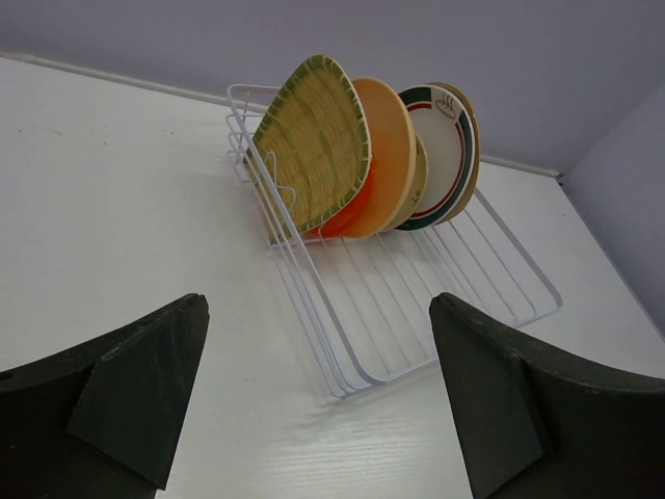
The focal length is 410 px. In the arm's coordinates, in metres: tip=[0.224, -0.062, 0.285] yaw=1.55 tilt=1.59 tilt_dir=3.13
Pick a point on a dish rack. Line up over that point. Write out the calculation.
Dish rack: at (361, 293)
Where the gripper would land: (217, 470)
Offset right in the image: about 0.143 m
Offset up in the image: about 0.219 m
Image right, in the arm's axes = (cos(yaw), sin(yaw)) = (cos(1.55), sin(1.55)) = (0.021, 1.000)
Image up, in the arm's axes = (-sin(yaw), cos(yaw)) = (-1.000, 0.021)
Move = offset right * image right + offset up * image up = 0.143 * (0.021, 1.000) + 0.219 * (-1.000, 0.021) = (-0.216, 0.148) m
Goal = tip + move = (0.224, -0.062) + (-0.216, 0.148) = (0.008, 0.086) m
Distance to move = sqrt((-0.216)^2 + 0.148^2) = 0.262 m
Already lined up (within 0.02 m)? 0.262 >= 0.02, so no
